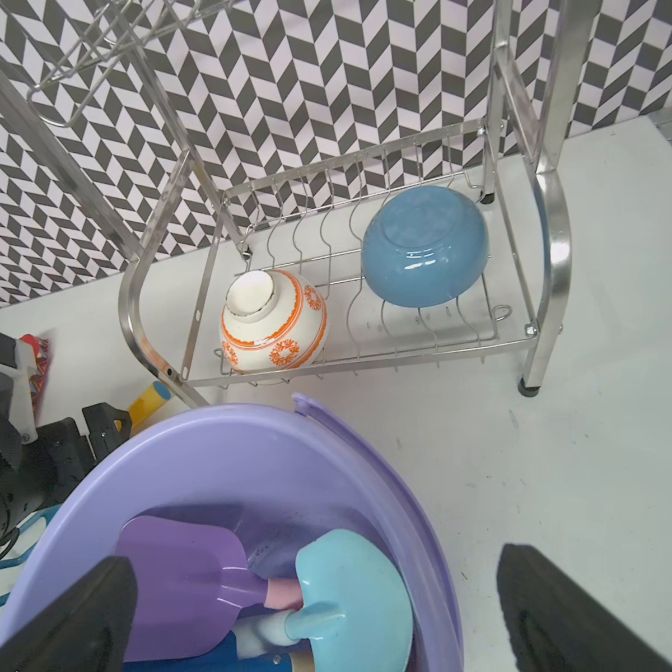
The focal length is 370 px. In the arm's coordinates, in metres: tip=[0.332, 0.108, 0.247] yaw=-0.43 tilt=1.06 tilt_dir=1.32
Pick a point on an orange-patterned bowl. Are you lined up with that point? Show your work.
Orange-patterned bowl: at (273, 325)
Going straight down, the gripper lands at: (369, 591)
Error right in the image ≈ -0.065 m
Error up in the image ≈ 0.183 m
Image right, in the arm's axes = (cos(yaw), sin(yaw)) = (cos(-0.43), sin(-0.43)) = (0.909, -0.417)
Image up, in the arm's axes = (-sin(yaw), cos(yaw)) = (0.417, 0.909)
Move = error right × image right + error up × image up = -0.065 × (0.909, -0.417) + 0.183 × (0.417, 0.909) = (0.017, 0.193) m
Goal = tip + move = (0.332, 0.108) + (0.017, 0.193) = (0.349, 0.301) m
Length of the move = √(0.017² + 0.193²) = 0.194 m
Lined up (within 0.02 m)? 0.194 ≥ 0.02, so no
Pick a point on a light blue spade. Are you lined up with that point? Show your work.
Light blue spade: at (354, 588)
Going straight down, the gripper lands at: (369, 591)
Error right in the image ≈ -0.008 m
Error up in the image ≈ 0.002 m
Image right, in the arm's axes = (cos(yaw), sin(yaw)) = (cos(-0.43), sin(-0.43)) = (0.909, -0.417)
Image up, in the arm's axes = (-sin(yaw), cos(yaw)) = (0.417, 0.909)
Move = error right × image right + error up × image up = -0.008 × (0.909, -0.417) + 0.002 × (0.417, 0.909) = (-0.006, 0.005) m
Goal = tip + move = (0.332, 0.108) + (-0.006, 0.005) = (0.326, 0.113) m
Length of the move = √((-0.006)² + 0.005²) = 0.008 m
Lined up (within 0.02 m)? 0.008 < 0.02, so yes
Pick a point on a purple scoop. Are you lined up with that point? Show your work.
Purple scoop: at (186, 570)
Going straight down, the gripper lands at: (369, 591)
Error right in the image ≈ -0.115 m
Error up in the image ≈ 0.011 m
Image right, in the arm's axes = (cos(yaw), sin(yaw)) = (cos(-0.43), sin(-0.43)) = (0.909, -0.417)
Image up, in the arm's axes = (-sin(yaw), cos(yaw)) = (0.417, 0.909)
Move = error right × image right + error up × image up = -0.115 × (0.909, -0.417) + 0.011 × (0.417, 0.909) = (-0.100, 0.058) m
Goal = tip + move = (0.332, 0.108) + (-0.100, 0.058) = (0.232, 0.166) m
Length of the move = √((-0.100)² + 0.058²) = 0.116 m
Lined up (within 0.02 m)? 0.116 ≥ 0.02, so no
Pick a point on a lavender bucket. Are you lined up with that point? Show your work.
Lavender bucket: at (249, 455)
Going straight down, the gripper lands at: (369, 591)
Error right in the image ≈ -0.060 m
Error up in the image ≈ 0.065 m
Image right, in the arm's axes = (cos(yaw), sin(yaw)) = (cos(-0.43), sin(-0.43)) = (0.909, -0.417)
Image up, in the arm's axes = (-sin(yaw), cos(yaw)) = (0.417, 0.909)
Move = error right × image right + error up × image up = -0.060 × (0.909, -0.417) + 0.065 × (0.417, 0.909) = (-0.027, 0.084) m
Goal = tip + move = (0.332, 0.108) + (-0.027, 0.084) = (0.305, 0.192) m
Length of the move = √((-0.027)² + 0.084²) = 0.088 m
Lined up (within 0.02 m)? 0.088 ≥ 0.02, so no
